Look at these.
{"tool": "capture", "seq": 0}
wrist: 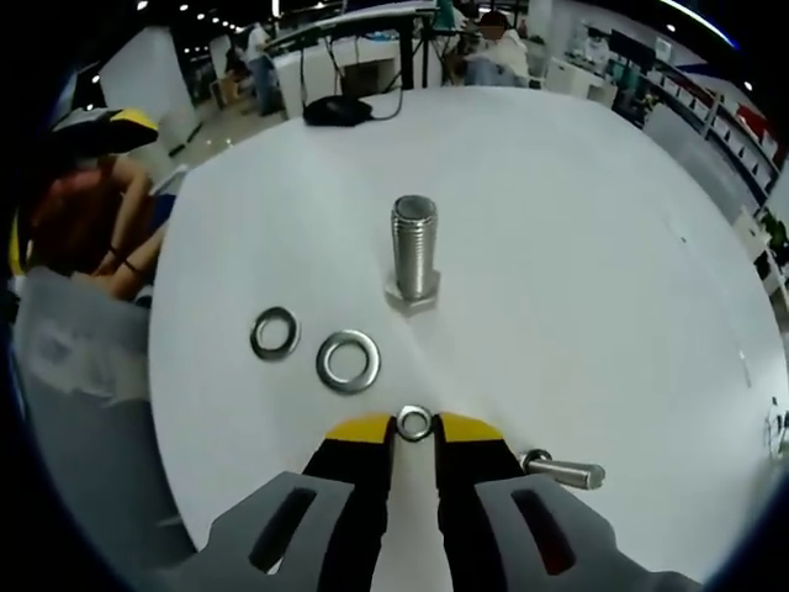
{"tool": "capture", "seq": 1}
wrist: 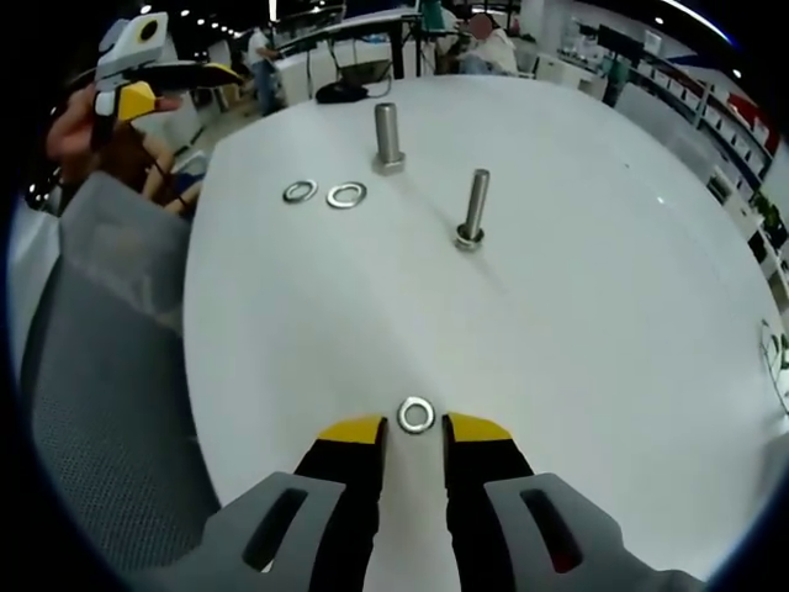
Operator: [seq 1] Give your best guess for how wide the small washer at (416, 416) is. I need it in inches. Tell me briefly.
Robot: roughly 0.7 in
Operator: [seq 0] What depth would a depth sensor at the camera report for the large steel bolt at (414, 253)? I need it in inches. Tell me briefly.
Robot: Around 4.5 in.
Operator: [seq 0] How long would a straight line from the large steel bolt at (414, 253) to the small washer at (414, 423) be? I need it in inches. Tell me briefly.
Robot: Around 3.3 in, point to point.
